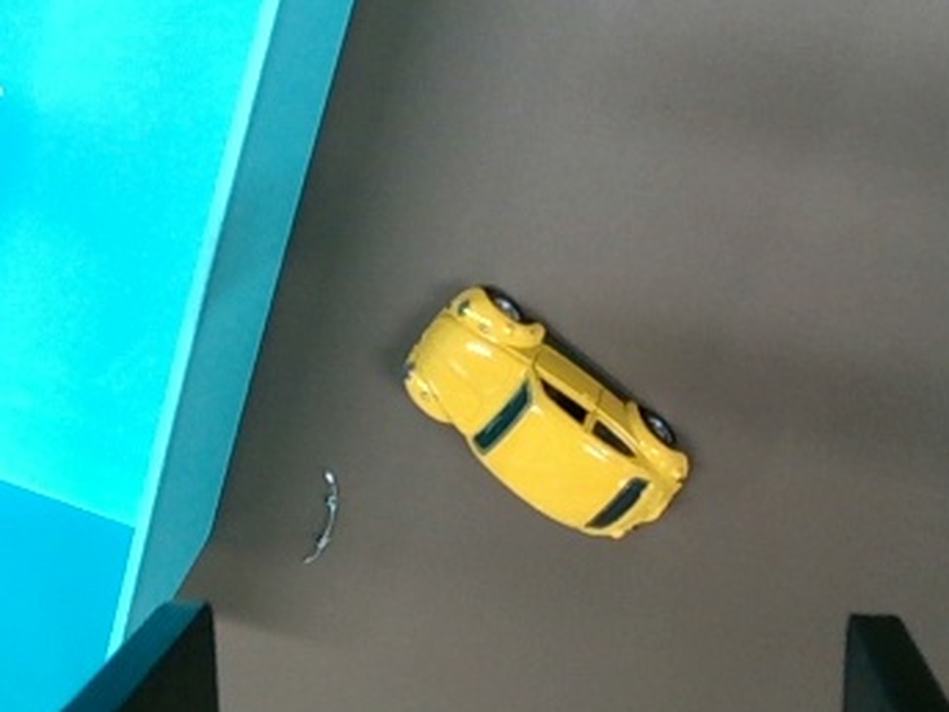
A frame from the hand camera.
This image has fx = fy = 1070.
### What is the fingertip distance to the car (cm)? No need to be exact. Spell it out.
Nineteen centimetres.

